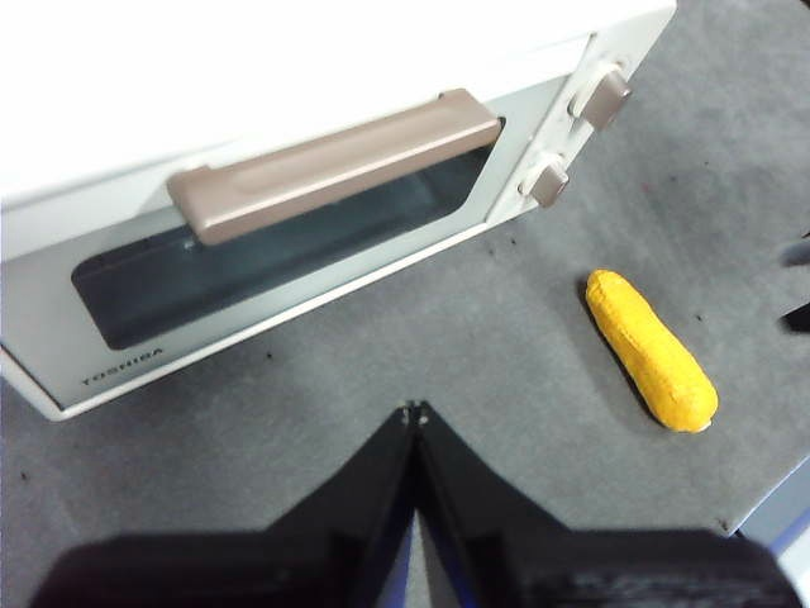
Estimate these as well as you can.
> If this image were spun half a turn, would the gripper appear right of the corn?
yes
> Rotate the picture 90 degrees clockwise: which edge, top or bottom, is the corn now closer to?
bottom
